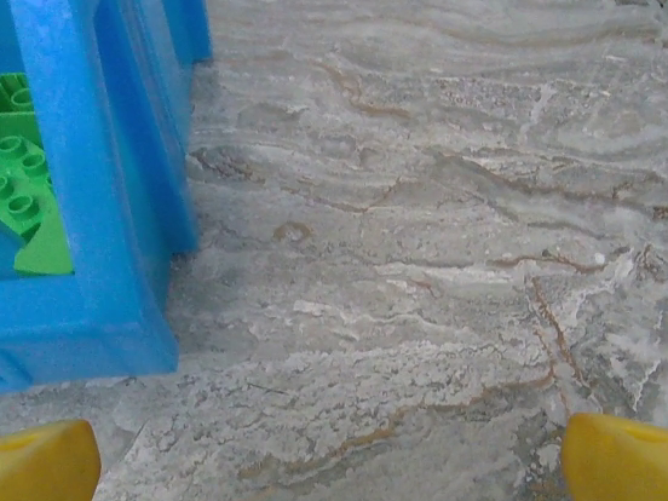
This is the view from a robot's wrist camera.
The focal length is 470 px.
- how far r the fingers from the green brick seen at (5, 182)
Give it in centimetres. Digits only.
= 15.8
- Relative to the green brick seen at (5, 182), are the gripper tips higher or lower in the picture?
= lower
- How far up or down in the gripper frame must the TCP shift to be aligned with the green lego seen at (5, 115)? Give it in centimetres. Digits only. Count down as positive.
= -4.4
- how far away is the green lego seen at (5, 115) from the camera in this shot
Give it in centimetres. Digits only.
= 19.6
